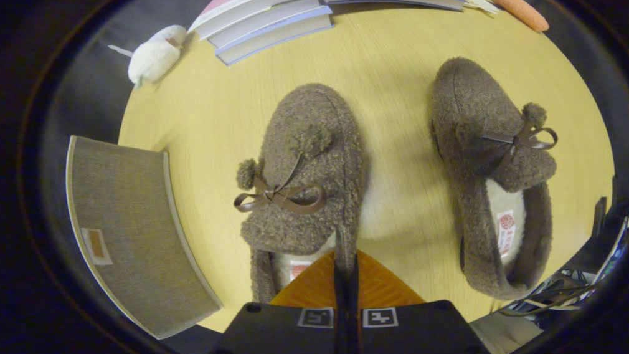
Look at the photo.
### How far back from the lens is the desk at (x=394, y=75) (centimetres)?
17.9 cm.

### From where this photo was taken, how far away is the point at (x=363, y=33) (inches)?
7.7 in.

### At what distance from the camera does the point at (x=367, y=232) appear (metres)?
0.170 m.

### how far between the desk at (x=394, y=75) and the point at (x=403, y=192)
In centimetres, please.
14.2 cm.

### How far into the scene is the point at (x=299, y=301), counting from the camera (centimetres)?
8.1 cm.

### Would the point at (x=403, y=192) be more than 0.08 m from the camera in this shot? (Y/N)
Y.

